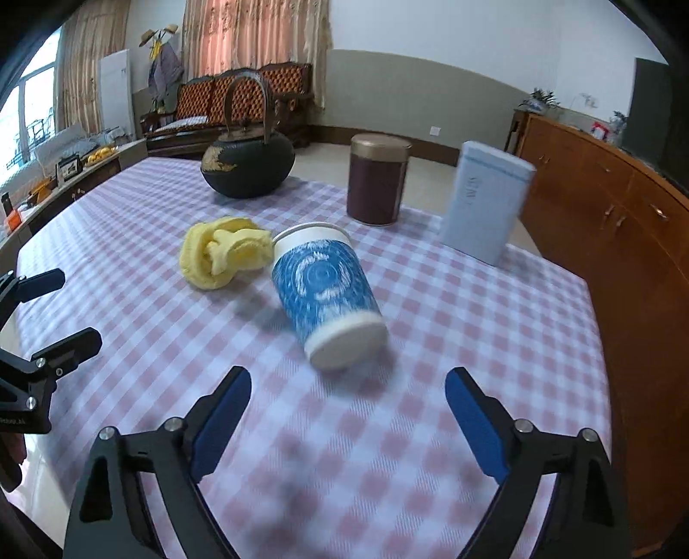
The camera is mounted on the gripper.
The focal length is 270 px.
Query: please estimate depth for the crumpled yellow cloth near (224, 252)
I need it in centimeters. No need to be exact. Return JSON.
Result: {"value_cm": 17}
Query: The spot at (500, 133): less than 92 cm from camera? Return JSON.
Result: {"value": false}
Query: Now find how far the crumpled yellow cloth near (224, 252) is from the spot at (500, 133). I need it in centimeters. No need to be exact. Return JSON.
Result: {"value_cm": 254}
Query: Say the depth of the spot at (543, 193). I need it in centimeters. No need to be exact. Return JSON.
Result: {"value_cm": 116}
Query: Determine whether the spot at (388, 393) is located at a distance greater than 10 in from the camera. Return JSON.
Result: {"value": false}
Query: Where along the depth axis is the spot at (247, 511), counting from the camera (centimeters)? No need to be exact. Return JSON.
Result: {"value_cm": 10}
